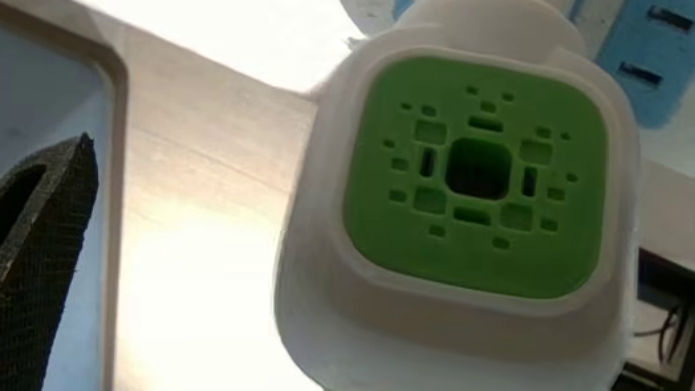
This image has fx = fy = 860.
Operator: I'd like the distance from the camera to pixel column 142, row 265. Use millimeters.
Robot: ~1646 mm
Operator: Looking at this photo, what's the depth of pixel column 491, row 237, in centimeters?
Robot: ~11.7 cm
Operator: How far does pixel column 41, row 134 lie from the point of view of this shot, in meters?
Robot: ~1.211 m
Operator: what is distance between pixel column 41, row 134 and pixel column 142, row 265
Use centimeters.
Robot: ~48.8 cm
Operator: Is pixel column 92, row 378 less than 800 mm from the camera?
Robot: no
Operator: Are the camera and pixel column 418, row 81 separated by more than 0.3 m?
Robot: no
